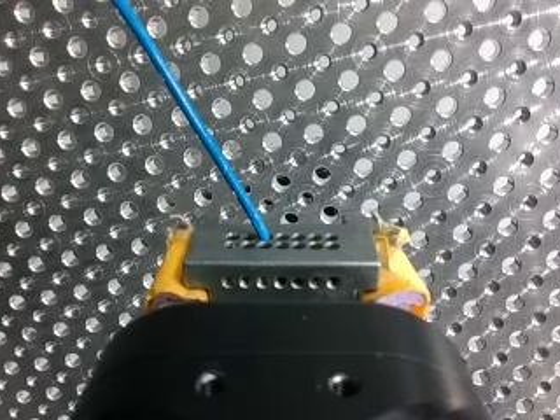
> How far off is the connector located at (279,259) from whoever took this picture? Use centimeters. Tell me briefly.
Looking through the camera, the connector located at (279,259) is about 11.3 cm away.
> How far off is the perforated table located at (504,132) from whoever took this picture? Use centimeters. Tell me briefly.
Looking through the camera, the perforated table located at (504,132) is about 23.4 cm away.
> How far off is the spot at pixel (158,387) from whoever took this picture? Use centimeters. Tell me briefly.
Looking through the camera, the spot at pixel (158,387) is about 7.3 cm away.
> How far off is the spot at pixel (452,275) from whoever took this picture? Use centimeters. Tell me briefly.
Looking through the camera, the spot at pixel (452,275) is about 25.7 cm away.
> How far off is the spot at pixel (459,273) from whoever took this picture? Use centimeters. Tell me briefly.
Looking through the camera, the spot at pixel (459,273) is about 25.7 cm away.
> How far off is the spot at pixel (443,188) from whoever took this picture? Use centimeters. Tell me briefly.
Looking through the camera, the spot at pixel (443,188) is about 24.5 cm away.
